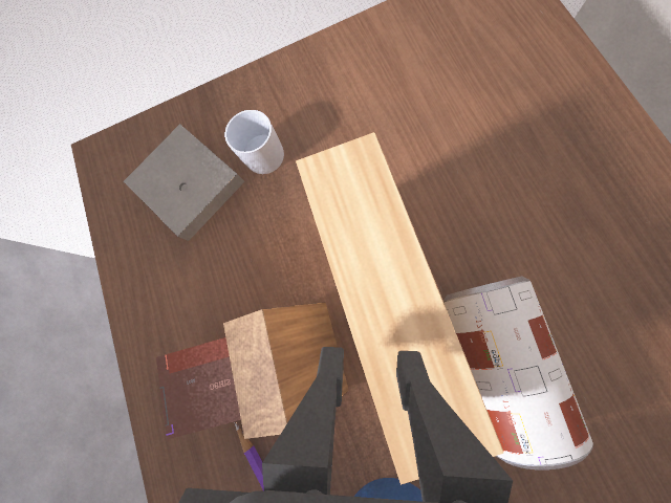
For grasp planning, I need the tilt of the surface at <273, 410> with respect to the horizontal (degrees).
22°.
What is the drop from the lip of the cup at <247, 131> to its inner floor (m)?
0.04 m.
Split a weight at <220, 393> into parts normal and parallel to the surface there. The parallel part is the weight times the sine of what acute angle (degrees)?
0°.
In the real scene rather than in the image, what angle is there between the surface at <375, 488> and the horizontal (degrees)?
86°.
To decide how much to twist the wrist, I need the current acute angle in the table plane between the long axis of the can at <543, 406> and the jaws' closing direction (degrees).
74°.
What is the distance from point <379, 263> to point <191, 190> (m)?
0.24 m.
